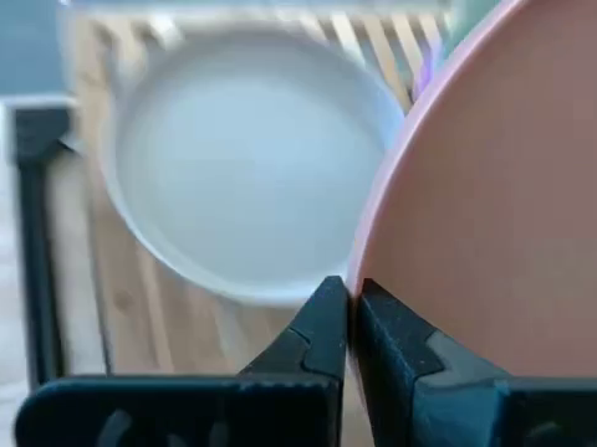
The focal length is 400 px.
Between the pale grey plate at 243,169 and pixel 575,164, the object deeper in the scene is the pale grey plate at 243,169.
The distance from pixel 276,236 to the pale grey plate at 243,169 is 0.045 m.
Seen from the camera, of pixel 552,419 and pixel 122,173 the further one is pixel 122,173.
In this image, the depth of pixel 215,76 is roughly 0.247 m.
